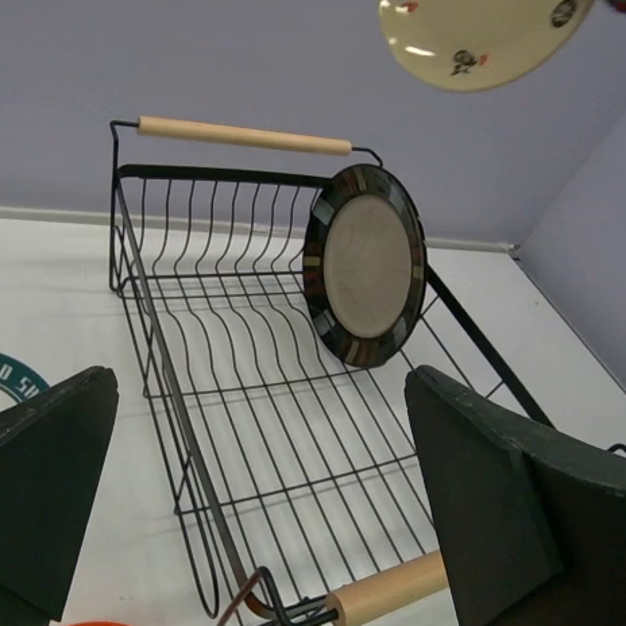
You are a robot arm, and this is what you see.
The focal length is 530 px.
Can you tell how far the black-rimmed plate at (366,258) is from the camera, in inches? Round it. Reply in plain English. -> The image puts the black-rimmed plate at (366,258) at a depth of 23 inches.
Give the lateral move that would center the gripper on the small beige plate at (464,38). Give it in inches. Round it. Reply in plain English. -> Measured left/right from the fingertips, the small beige plate at (464,38) sits 5 inches to the right.
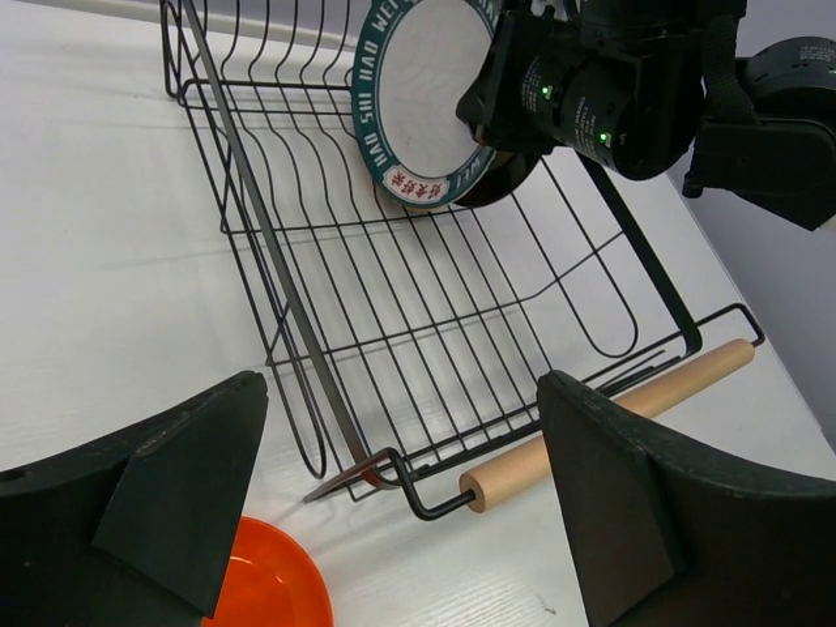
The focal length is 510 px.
Can you tell how far the orange plate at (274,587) is from the camera, in inches? Round it. Reply in plain English. -> The image puts the orange plate at a depth of 13 inches.
Give the lateral move that would center the gripper on the orange plate. Give it in inches. Round it. Reply in plain English. -> Measured left/right from the fingertips, the orange plate sits 4 inches to the left.
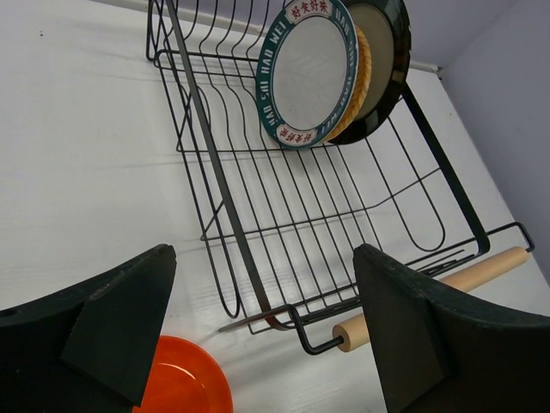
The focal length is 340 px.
Can you tell how far the tan woven plate at (365,62) is from the camera, in inches? Round it. Reply in plain English. -> The image puts the tan woven plate at (365,62) at a depth of 16 inches.
Give the lateral move that would center the gripper on the tan woven plate at (365,62). Give it in inches. Round it. Reply in plain English. -> Measured left/right from the fingertips, the tan woven plate at (365,62) sits 5 inches to the right.
